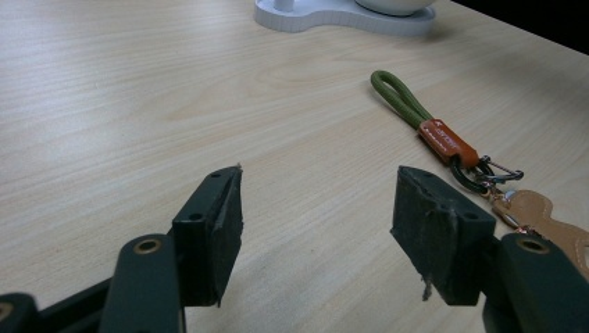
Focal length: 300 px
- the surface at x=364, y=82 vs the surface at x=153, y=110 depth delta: 6.8 cm
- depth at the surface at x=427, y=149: 19.8 cm
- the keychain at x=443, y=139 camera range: 18.9 cm
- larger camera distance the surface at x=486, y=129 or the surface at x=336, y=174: the surface at x=486, y=129
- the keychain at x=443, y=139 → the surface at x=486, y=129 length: 6.7 cm
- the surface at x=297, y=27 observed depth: 29.7 cm
